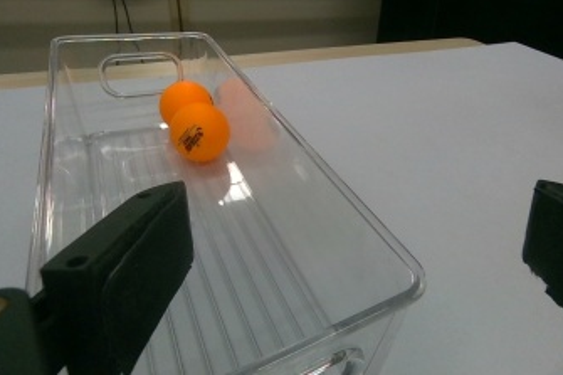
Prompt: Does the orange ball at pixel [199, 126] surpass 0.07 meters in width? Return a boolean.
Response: False

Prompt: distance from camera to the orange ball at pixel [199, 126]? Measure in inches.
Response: 9.5 inches.

